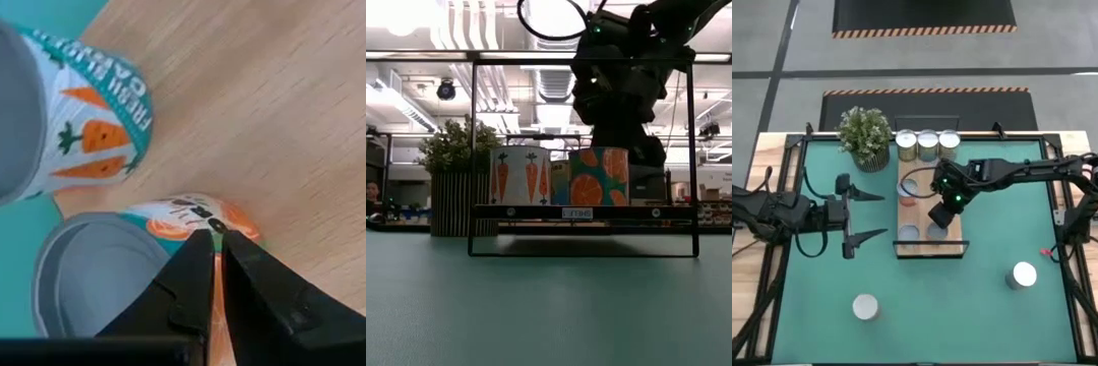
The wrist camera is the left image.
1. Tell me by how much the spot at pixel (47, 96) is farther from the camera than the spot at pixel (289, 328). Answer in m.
About 0.072 meters
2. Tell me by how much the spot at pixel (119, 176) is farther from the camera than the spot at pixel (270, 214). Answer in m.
About 0.024 meters
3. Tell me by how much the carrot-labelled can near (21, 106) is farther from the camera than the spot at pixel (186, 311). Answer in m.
About 0.076 meters
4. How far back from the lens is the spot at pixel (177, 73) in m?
About 0.172 meters
